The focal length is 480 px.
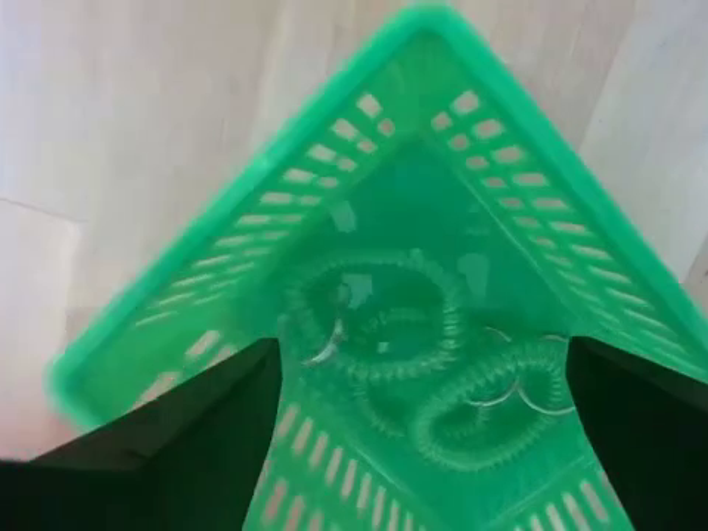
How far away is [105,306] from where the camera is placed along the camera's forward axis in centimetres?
16.1

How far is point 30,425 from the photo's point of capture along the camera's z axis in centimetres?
17.6

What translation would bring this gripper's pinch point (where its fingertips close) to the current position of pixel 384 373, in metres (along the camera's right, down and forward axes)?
(-0.005, 0.015, 0.047)

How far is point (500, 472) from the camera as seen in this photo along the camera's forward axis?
0.162m

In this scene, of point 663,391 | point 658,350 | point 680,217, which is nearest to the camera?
point 663,391

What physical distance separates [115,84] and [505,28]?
113 millimetres

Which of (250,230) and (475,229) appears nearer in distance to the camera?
(250,230)

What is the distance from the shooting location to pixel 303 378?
0.159 metres

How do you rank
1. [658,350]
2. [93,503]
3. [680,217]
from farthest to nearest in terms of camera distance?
[680,217] > [658,350] > [93,503]

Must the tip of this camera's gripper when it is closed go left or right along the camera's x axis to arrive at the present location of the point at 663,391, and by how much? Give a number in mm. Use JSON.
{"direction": "right", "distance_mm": 34}

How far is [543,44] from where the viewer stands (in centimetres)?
12.9

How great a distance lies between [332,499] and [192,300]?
7.2 centimetres

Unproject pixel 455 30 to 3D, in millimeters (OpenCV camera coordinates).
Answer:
(17, -39, 79)

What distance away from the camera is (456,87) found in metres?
0.091

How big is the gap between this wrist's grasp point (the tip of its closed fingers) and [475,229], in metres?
0.050

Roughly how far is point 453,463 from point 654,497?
0.309ft

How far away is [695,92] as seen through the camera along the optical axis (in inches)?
5.03

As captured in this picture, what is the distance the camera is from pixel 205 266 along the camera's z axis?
0.360 ft

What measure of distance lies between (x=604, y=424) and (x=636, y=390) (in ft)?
0.044

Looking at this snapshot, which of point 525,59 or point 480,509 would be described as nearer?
point 525,59

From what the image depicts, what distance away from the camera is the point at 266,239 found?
0.451ft

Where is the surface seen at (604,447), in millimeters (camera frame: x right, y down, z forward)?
(48, 35, 89)

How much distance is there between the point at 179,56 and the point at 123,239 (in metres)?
0.059

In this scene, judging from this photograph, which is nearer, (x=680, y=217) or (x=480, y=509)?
(x=680, y=217)

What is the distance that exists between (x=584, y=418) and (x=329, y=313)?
0.081 meters

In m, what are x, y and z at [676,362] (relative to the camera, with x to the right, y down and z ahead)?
(0.075, 0.022, 0.107)

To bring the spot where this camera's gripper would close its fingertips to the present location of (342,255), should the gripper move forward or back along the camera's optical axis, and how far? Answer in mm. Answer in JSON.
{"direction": "forward", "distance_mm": 39}
